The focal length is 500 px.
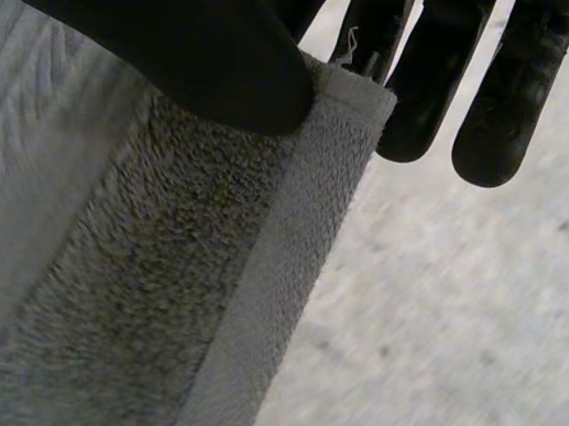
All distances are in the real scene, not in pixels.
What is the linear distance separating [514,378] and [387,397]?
0.132 meters

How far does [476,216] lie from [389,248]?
0.361ft

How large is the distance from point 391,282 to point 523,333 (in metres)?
0.148

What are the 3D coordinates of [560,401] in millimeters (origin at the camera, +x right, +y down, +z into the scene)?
(277, 189, 495)

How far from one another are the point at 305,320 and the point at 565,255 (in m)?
0.301

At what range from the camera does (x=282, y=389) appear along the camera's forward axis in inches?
20.13

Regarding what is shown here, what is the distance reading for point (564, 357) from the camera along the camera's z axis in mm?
508

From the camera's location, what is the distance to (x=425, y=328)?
526 millimetres

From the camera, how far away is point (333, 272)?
550mm

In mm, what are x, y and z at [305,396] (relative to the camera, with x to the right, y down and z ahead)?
(22, 179, 508)

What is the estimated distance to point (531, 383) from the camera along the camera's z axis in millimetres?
502

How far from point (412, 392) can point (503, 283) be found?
153 millimetres

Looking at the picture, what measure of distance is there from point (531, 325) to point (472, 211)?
13.8 centimetres

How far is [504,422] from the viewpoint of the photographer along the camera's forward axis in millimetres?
490

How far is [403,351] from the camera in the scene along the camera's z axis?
1.701 feet

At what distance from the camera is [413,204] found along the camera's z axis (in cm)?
57.4

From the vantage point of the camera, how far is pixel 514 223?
0.560 metres

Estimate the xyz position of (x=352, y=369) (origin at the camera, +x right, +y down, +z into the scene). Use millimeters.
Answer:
(70, 157, 515)
